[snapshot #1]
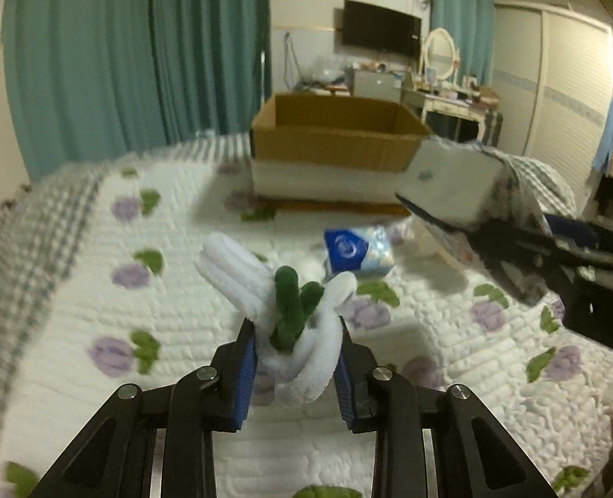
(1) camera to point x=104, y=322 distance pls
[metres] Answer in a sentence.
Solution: Its depth is about 0.191 m.
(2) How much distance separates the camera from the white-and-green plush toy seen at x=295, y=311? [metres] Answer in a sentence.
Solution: The depth is 0.089 m.
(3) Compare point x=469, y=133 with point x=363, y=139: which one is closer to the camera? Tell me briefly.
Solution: Point x=363, y=139, it seems.
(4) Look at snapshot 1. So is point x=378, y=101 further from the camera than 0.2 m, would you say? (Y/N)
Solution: Y
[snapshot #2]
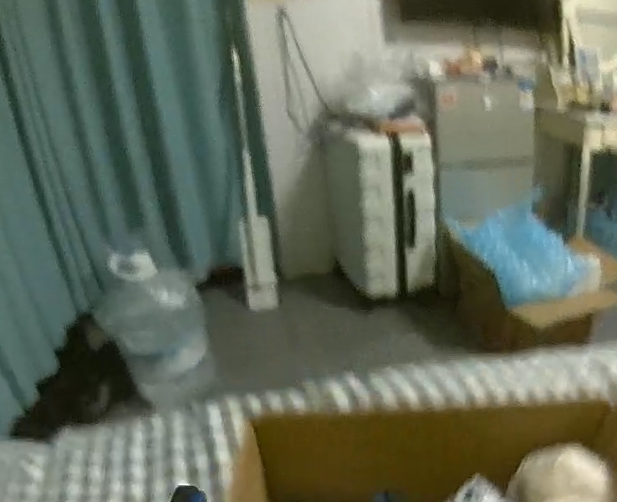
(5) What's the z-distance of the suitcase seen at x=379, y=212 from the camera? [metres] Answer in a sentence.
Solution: The suitcase seen at x=379, y=212 sits about 1.661 m away.
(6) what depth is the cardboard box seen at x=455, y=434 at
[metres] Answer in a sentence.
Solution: The camera is 0.261 m from the cardboard box seen at x=455, y=434.
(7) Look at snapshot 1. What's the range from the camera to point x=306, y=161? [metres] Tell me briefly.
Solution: Somewhere near 0.278 m.
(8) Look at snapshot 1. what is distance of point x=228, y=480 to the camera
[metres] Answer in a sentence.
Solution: That's 0.128 m.
